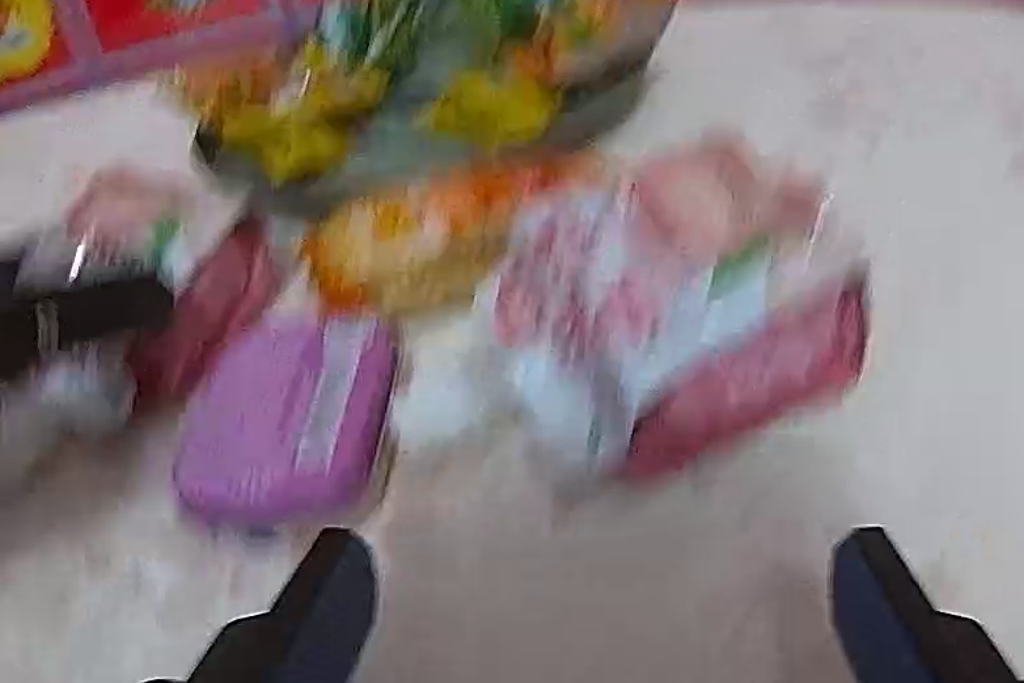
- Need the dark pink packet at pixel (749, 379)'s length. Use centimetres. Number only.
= 5.5
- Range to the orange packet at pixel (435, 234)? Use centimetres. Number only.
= 18.9
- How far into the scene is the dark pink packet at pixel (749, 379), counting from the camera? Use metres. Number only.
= 0.144
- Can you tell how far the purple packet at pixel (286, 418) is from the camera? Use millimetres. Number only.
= 156
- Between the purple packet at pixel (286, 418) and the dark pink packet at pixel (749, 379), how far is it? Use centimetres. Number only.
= 9.3
